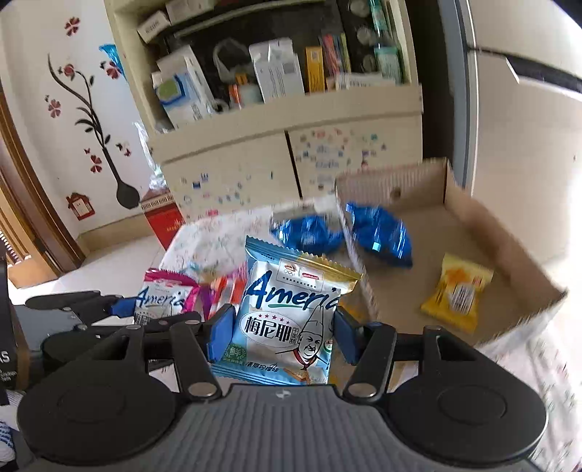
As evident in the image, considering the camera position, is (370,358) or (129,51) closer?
(370,358)

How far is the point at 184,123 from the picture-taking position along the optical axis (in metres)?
0.46

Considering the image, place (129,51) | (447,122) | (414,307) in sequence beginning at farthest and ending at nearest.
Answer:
(447,122) > (129,51) > (414,307)

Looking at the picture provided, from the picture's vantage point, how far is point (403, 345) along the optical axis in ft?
0.26

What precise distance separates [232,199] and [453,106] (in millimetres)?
499

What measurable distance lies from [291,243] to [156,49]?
0.50m

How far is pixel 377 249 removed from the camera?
0.886 feet

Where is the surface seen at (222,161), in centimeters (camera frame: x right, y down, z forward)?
(-11.6, -16.5, 49.0)

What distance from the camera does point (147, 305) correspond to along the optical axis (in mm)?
215

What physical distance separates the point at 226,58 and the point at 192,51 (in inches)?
2.92

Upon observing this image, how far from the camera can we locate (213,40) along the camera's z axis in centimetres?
41.5

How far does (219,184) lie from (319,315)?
17.61 inches

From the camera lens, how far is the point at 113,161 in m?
0.95

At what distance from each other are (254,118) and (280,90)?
0.07m

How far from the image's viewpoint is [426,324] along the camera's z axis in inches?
9.86

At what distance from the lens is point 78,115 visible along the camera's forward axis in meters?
0.80

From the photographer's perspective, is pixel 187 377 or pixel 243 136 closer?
pixel 187 377

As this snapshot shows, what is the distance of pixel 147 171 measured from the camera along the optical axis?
99.5cm

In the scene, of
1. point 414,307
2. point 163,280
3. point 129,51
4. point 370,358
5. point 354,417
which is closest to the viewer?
point 354,417

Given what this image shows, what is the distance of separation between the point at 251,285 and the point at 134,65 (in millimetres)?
524

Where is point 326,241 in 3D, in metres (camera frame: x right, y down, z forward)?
(0.060, -0.009, 0.365)

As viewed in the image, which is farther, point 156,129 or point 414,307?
point 156,129

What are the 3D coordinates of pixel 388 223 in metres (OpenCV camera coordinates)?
(0.115, -0.027, 0.279)
